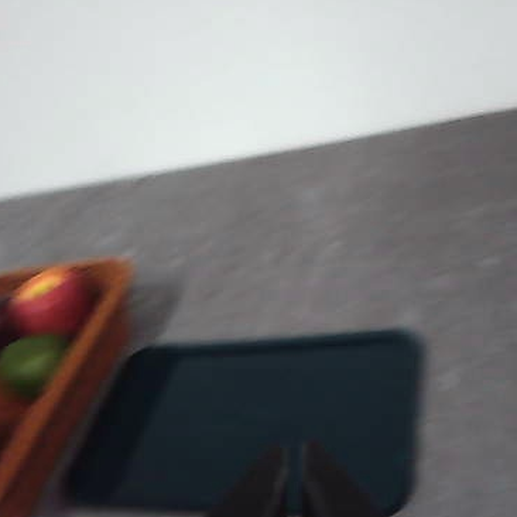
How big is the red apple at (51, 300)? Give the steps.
Physical span ≈ 7.1 cm
Edge pixels: (12, 300), (92, 300)
Apparent span = 92 - 12 = 80 px
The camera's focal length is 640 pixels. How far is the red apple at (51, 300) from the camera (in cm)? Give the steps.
Distance = focal length * physical span / apparent span = 640 * 7.1 / 80 = 56.8 cm
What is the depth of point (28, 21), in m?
0.785
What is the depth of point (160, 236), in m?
0.746
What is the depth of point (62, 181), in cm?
93.7
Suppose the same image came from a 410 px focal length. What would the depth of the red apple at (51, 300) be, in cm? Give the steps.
Distance = focal length * physical span / apparent span = 410 * 7.1 / 80 = 36.4 cm
